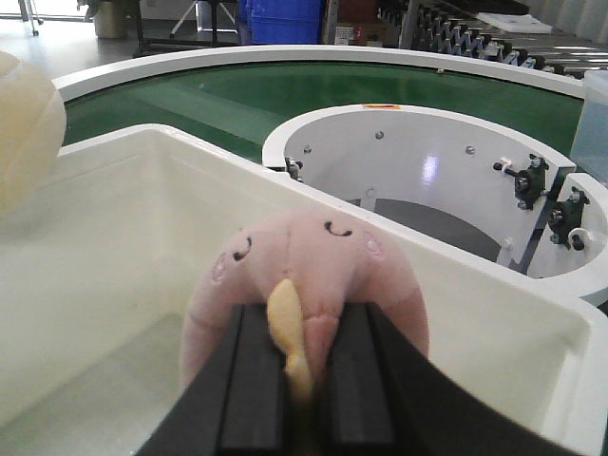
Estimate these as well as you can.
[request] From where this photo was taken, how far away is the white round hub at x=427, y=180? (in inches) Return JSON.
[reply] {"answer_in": 43.8}
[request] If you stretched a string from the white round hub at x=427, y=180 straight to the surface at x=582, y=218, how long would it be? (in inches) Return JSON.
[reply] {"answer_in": 14.7}
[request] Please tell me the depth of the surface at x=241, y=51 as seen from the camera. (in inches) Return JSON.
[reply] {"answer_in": 56.0}
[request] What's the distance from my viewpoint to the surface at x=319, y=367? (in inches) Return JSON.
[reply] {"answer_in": 3.6}
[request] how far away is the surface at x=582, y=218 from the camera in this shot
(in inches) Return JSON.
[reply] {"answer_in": 31.3}
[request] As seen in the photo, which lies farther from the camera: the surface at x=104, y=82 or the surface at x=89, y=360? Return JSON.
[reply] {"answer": "surface at x=104, y=82"}
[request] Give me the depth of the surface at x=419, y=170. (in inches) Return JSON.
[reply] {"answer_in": 43.7}
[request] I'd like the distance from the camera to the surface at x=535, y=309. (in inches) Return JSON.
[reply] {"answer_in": 10.7}
